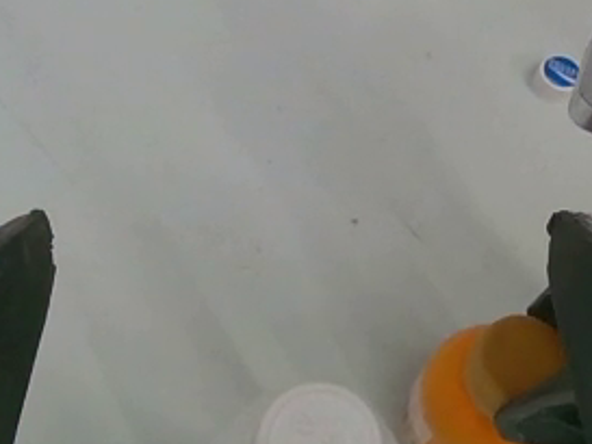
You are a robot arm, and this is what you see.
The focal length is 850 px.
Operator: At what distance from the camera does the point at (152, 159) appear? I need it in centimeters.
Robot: Around 50.9 cm.
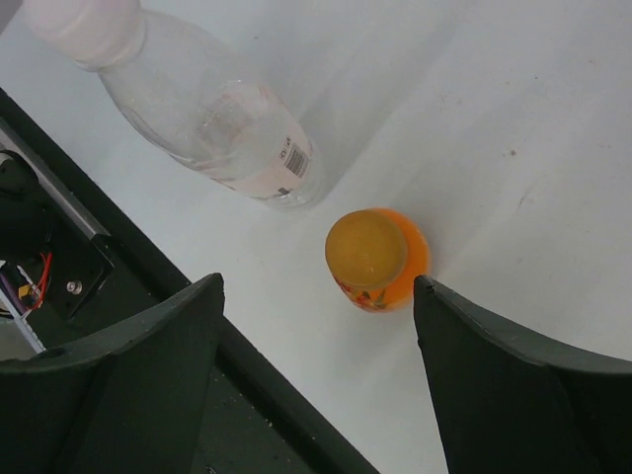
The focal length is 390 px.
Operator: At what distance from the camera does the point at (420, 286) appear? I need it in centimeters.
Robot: Around 13.7 cm.
